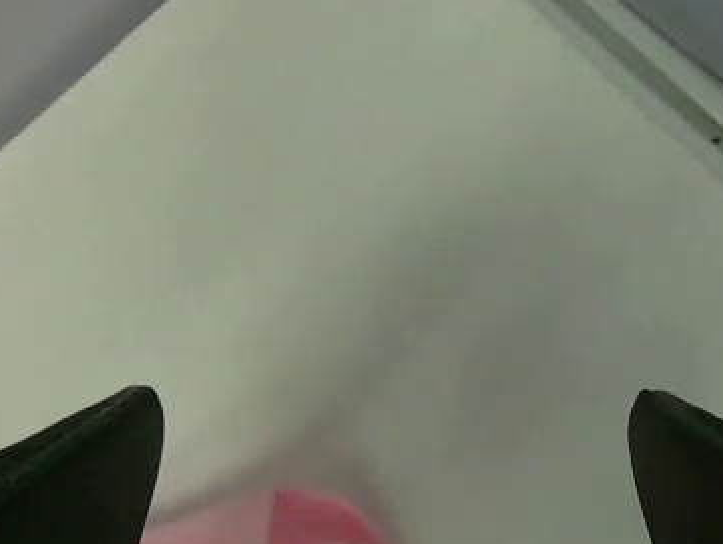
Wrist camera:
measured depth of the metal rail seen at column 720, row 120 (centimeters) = 29.3
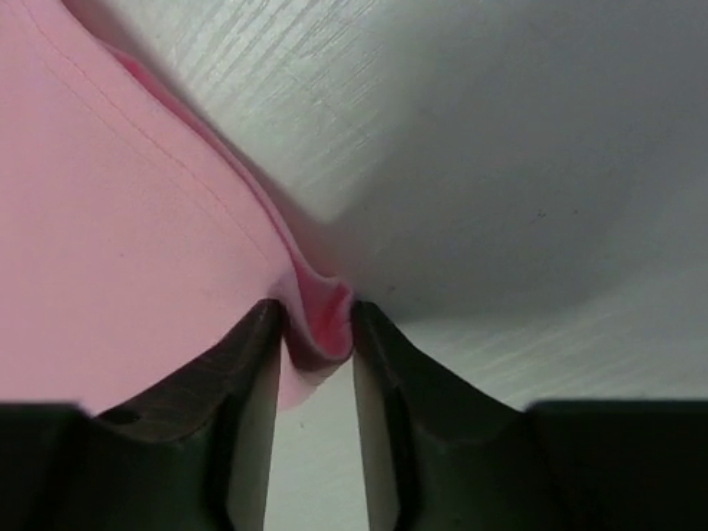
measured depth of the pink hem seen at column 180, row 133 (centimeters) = 12.6
